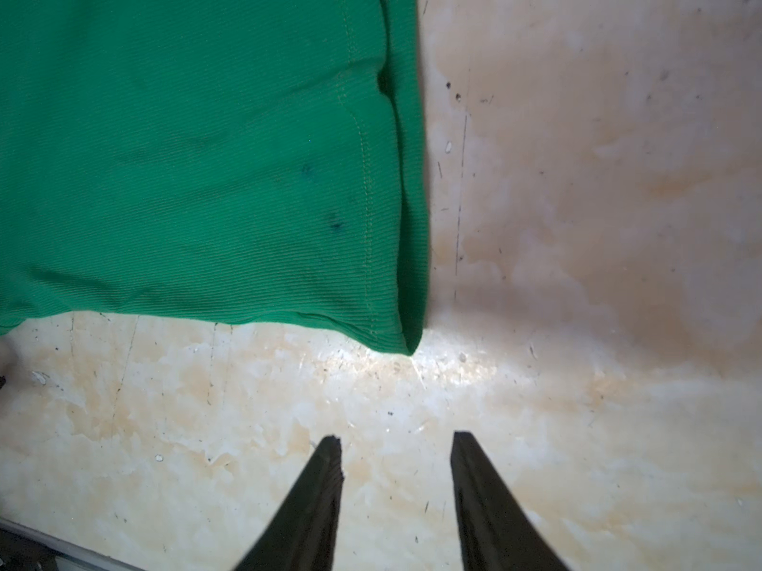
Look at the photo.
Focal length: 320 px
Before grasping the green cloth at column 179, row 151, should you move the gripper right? no
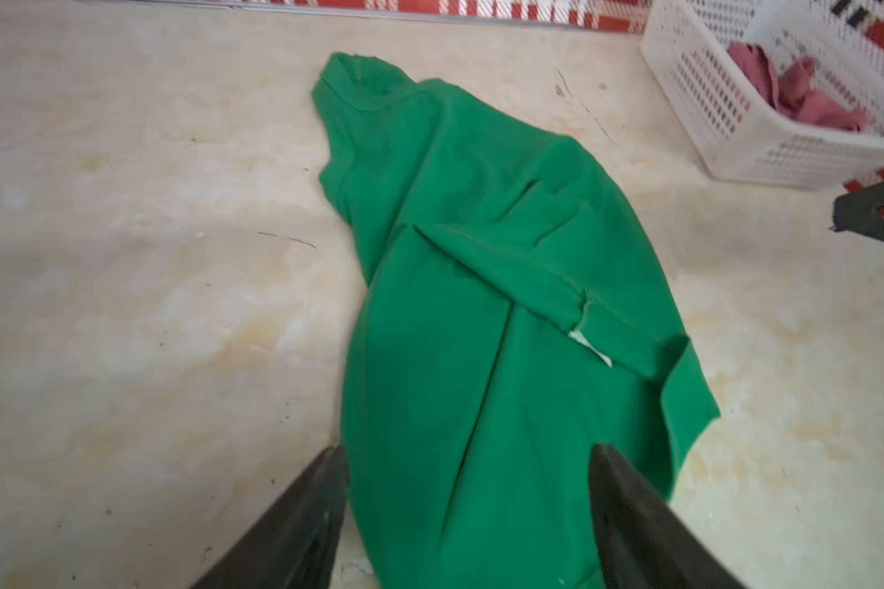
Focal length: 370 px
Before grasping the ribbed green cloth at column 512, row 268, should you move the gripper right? yes
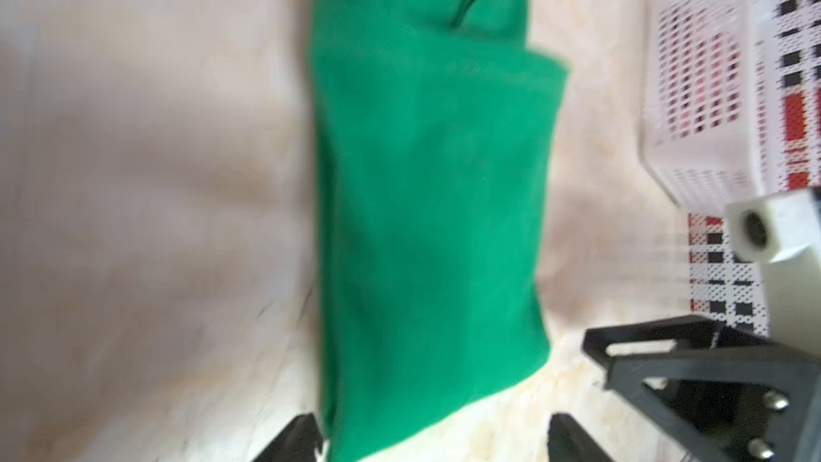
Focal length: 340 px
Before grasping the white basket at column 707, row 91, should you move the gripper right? yes
